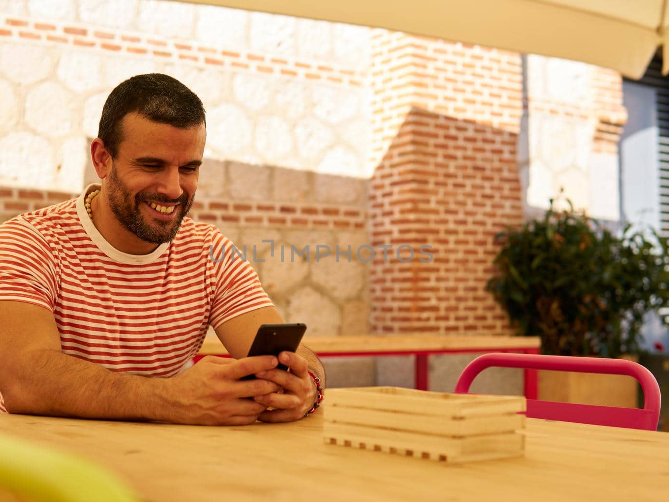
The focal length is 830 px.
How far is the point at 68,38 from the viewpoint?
15.5 feet

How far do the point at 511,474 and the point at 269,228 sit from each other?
14.5 ft

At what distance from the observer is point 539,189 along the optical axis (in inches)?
247

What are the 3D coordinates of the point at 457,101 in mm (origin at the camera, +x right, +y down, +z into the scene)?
(854, -1034, 5751)

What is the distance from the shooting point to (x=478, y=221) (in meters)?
5.87

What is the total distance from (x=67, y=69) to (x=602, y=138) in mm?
4222

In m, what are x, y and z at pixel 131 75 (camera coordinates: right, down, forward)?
(-1.19, -1.04, 4.85)

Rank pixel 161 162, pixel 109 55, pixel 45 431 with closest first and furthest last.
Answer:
pixel 45 431 → pixel 161 162 → pixel 109 55

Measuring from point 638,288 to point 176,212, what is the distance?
4730mm

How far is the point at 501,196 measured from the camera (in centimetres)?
601

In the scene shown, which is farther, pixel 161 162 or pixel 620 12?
pixel 620 12

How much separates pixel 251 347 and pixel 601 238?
5261 mm

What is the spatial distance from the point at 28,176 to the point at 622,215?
15.5 feet

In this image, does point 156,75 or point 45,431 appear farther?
point 156,75

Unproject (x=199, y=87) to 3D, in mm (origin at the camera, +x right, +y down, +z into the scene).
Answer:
(-840, -1016, 5119)

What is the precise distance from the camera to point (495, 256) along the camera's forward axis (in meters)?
5.97

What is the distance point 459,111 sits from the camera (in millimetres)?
5755

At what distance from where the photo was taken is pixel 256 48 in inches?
210

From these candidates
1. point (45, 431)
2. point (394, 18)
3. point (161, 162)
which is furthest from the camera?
point (394, 18)

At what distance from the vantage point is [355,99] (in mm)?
5711

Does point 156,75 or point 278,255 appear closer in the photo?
point 156,75

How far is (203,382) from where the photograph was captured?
53.8 inches

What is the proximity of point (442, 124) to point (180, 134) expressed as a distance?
4.05m
